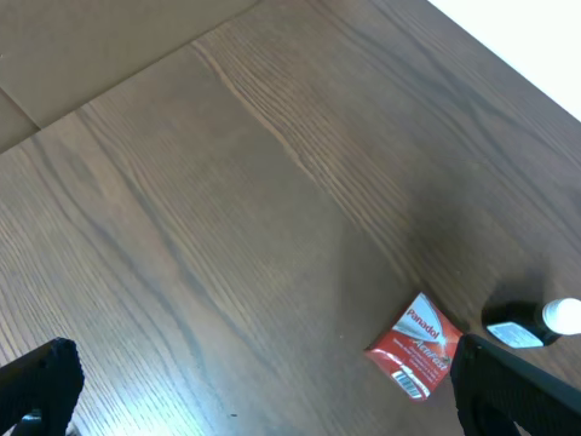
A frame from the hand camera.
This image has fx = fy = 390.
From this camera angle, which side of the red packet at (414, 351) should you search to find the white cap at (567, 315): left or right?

right

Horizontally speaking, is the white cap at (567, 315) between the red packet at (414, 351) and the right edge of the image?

yes

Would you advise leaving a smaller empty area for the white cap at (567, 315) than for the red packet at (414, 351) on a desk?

yes

